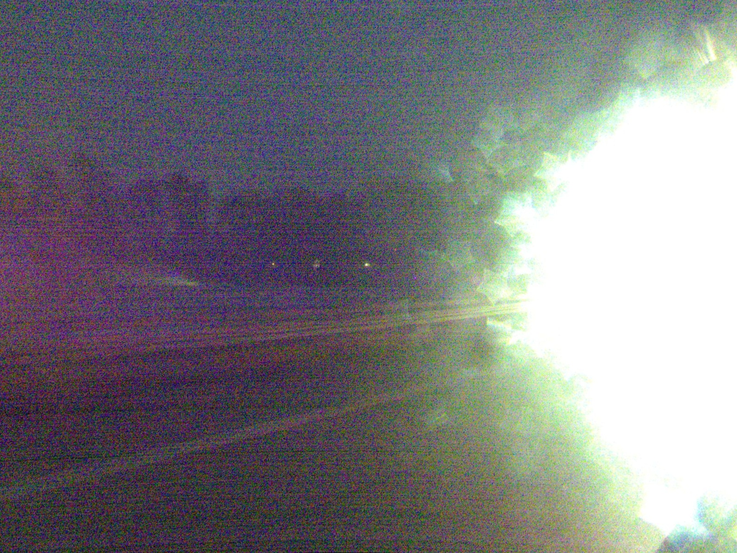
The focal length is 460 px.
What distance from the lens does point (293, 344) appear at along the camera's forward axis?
27.4ft

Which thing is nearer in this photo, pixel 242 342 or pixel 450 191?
pixel 242 342

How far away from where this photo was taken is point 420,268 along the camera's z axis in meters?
19.7

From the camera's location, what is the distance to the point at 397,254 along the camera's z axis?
68.1 feet

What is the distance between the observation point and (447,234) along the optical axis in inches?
791

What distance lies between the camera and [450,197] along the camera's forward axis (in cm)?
2068

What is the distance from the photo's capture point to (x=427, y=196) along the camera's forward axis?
71.1ft

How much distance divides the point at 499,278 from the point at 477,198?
93.5 feet

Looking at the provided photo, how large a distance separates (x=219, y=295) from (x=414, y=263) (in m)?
47.0

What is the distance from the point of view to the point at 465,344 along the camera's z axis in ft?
34.0

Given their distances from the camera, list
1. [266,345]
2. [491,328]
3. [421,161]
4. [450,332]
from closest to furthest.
1. [421,161]
2. [266,345]
3. [450,332]
4. [491,328]

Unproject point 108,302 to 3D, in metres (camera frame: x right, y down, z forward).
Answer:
(-27.02, 2.66, 46.30)

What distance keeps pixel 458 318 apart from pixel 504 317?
1.63 m

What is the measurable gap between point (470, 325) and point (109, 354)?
858 centimetres

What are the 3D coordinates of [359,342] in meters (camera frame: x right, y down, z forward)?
(-0.17, 1.30, 9.35)

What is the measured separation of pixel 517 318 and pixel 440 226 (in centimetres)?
669

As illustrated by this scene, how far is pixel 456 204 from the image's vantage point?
833 inches

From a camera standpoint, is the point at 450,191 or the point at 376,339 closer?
the point at 376,339

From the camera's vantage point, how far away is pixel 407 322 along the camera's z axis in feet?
35.7

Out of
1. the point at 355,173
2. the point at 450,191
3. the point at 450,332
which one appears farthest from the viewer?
the point at 450,191

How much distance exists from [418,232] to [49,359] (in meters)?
15.7

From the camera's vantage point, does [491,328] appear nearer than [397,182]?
Yes

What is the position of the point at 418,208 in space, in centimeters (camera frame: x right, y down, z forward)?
(216, -282, 1986)
